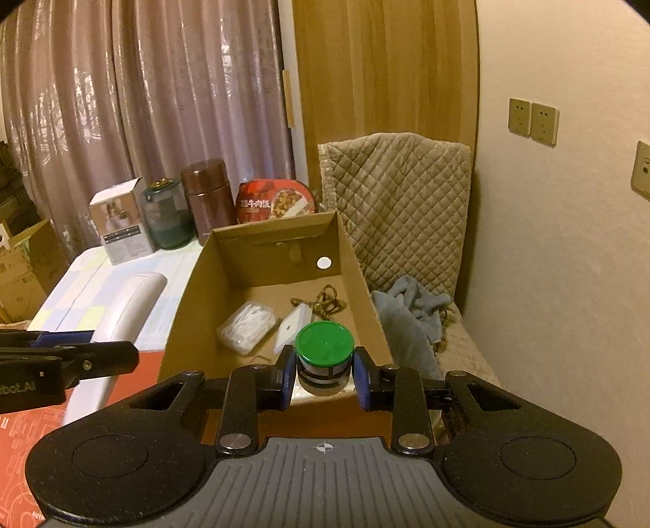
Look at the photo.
If a gripper can open just wide enough to grasp the cardboard box at (116, 208), can it open wide enough to grasp the green screw cap at (323, 343)?
Answer: yes
With only a small cloth at hand, which would be harder to cover completely, the cardboard box at (116, 208) or the green screw cap at (323, 343)?
Answer: the cardboard box
Pushing the cardboard box at (116, 208) from its left side in the image, would it travel toward the middle or the edge of the photo?
Answer: the middle
